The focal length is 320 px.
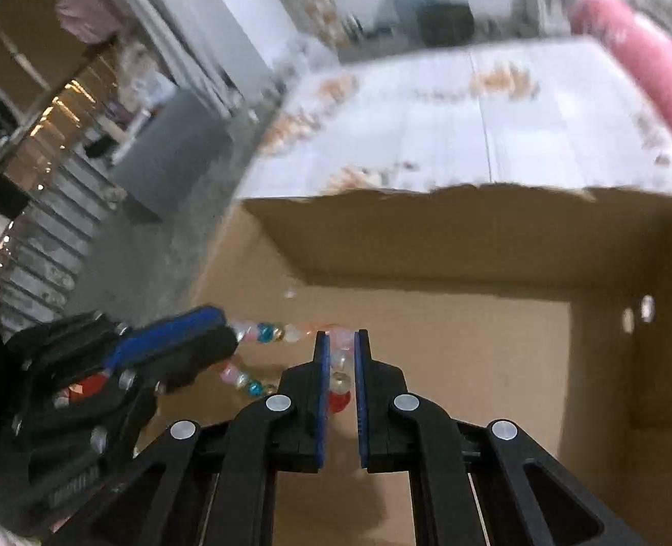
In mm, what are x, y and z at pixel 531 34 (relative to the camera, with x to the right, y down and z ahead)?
(1014, -1254, 1049)

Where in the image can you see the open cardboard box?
(490, 256)

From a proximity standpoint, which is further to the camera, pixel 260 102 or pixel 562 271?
pixel 260 102

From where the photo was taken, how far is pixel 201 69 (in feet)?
4.44

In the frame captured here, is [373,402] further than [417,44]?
No

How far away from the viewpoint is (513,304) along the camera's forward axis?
19.8cm

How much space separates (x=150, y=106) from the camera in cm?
123.3

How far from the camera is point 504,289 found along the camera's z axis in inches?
8.14

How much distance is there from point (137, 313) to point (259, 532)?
1410mm

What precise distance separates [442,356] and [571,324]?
0.10 metres

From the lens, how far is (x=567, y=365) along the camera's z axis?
0.531ft

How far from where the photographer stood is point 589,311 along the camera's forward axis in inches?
6.67

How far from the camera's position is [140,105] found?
128.2 centimetres

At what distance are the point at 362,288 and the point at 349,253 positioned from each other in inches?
1.35

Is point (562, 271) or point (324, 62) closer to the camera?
point (562, 271)

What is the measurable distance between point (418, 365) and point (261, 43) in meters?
1.73

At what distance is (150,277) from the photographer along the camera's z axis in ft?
4.05

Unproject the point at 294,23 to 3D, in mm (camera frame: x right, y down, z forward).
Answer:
(-271, -1516, 1467)
